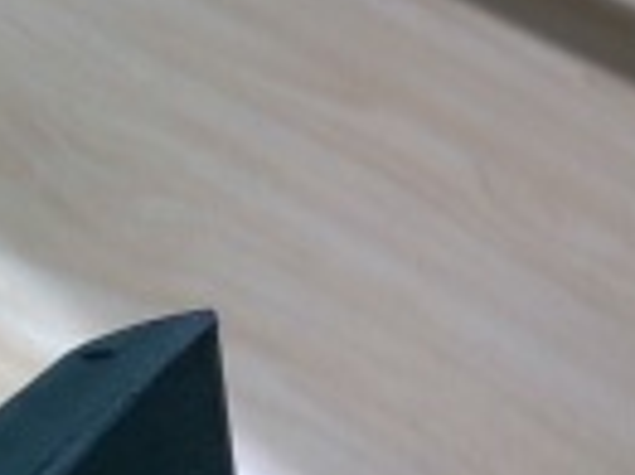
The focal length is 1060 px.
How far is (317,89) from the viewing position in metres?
0.310

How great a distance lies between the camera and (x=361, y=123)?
0.298 meters

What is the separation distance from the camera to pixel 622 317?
24.0 cm

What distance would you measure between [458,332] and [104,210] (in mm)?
93

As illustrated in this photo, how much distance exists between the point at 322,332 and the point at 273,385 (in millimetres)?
17

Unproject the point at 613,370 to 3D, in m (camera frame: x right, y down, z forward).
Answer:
(0.066, 0.030, 0.230)

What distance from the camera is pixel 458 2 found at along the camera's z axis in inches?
13.48

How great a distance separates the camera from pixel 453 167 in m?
0.283

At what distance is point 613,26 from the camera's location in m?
0.330

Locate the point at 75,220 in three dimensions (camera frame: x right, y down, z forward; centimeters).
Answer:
(-5.5, -0.4, 27.6)

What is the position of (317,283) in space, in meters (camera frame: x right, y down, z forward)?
(0.001, 0.011, 0.256)

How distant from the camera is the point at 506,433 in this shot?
220 millimetres

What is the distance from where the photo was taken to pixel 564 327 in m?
0.240

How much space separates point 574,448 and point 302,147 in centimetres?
11.6

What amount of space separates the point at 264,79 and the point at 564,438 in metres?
0.146

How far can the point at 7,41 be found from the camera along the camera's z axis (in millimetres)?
333
